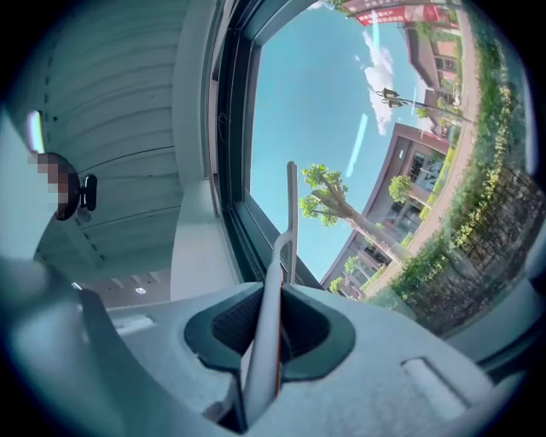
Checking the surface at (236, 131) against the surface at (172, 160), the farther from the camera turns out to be the surface at (172, 160).
